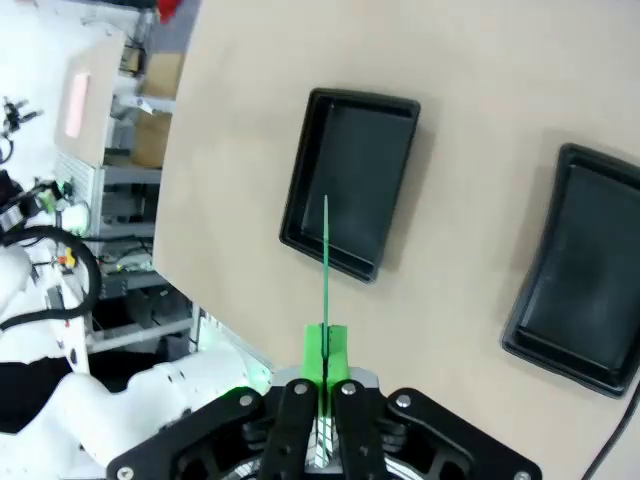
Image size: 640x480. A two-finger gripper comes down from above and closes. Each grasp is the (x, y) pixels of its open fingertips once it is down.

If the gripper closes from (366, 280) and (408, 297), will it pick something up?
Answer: No

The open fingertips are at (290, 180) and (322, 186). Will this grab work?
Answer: Yes

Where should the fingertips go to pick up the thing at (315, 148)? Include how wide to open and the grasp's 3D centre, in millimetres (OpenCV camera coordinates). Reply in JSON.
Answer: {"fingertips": [[290, 169], [329, 174]], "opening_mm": 61, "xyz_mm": [-15, -94, 427]}

